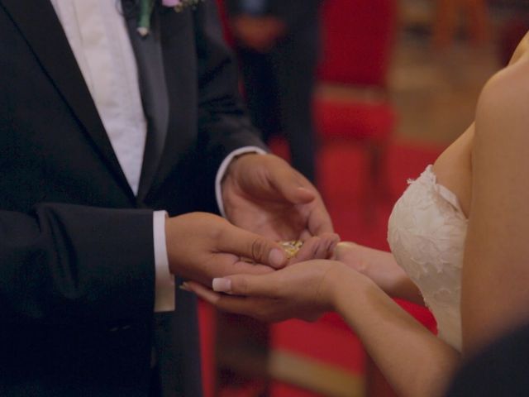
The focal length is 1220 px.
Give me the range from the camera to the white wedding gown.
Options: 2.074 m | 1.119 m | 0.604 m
1.119 m
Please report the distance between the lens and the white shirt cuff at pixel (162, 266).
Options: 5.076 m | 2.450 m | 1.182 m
1.182 m
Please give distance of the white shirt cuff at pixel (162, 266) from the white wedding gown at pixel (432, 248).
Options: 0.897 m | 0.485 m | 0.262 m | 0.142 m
0.262 m
